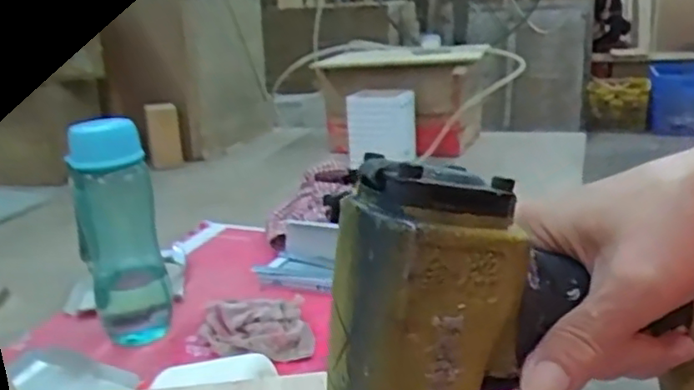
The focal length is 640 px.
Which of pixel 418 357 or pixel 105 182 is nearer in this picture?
pixel 418 357

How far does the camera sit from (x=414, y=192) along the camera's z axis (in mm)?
215

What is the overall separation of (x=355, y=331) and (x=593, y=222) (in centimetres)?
10.6

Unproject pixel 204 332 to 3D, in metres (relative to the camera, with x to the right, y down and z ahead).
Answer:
(-0.151, 0.146, 0.686)

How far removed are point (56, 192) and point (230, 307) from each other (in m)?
0.649

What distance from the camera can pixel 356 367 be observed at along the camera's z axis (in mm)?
226

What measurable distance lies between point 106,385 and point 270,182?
78.7cm

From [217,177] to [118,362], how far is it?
71.7cm

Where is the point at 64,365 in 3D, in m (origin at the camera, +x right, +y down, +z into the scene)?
(-0.279, 0.168, 0.636)

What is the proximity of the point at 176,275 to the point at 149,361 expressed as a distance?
0.187 meters

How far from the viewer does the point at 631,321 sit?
0.773 ft

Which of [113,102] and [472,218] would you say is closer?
[472,218]

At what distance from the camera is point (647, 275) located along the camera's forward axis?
235 mm

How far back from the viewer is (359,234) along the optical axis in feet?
0.752

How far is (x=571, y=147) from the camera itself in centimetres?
142.1

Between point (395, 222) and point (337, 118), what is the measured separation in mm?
1222

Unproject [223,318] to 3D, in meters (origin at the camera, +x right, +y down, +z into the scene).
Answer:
(-0.130, 0.131, 0.679)

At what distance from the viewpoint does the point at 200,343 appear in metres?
0.680

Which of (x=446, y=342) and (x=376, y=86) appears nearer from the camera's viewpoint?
(x=446, y=342)

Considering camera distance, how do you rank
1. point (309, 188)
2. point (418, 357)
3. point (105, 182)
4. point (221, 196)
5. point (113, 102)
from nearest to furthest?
point (418, 357) < point (105, 182) < point (309, 188) < point (221, 196) < point (113, 102)

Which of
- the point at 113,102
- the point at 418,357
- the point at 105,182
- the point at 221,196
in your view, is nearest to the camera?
the point at 418,357

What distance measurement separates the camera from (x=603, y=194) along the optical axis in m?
0.265

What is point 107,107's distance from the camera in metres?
1.488
